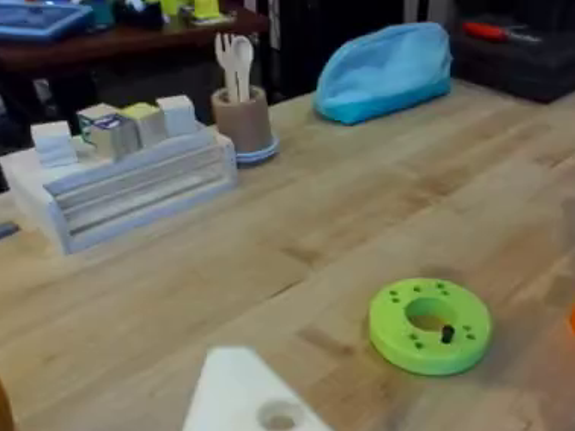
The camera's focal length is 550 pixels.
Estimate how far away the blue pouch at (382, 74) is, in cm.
68.1
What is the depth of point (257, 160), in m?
0.628
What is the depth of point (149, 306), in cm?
43.1
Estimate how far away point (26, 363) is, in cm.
38.3
